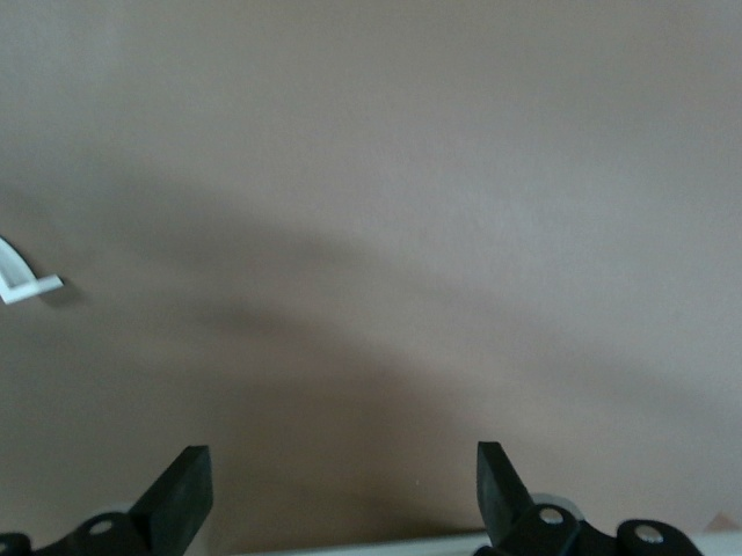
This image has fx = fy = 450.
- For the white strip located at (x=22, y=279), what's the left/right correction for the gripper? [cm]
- Left: 23.2cm
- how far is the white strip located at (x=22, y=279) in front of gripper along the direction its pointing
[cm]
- 14.6cm
